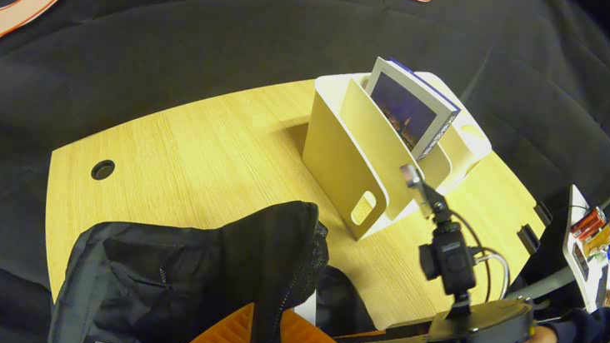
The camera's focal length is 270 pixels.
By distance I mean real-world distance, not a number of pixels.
Tell me the distance between the point at [407, 235] and the point at [250, 329].
roughly 43.1 centimetres

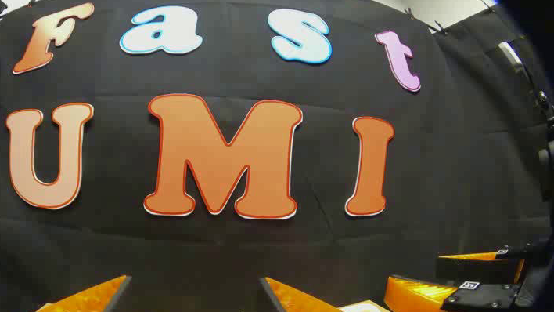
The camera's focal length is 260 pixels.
Tell me the distance between the point at [280, 70] and the point at [30, 275].
roughly 99.9 centimetres

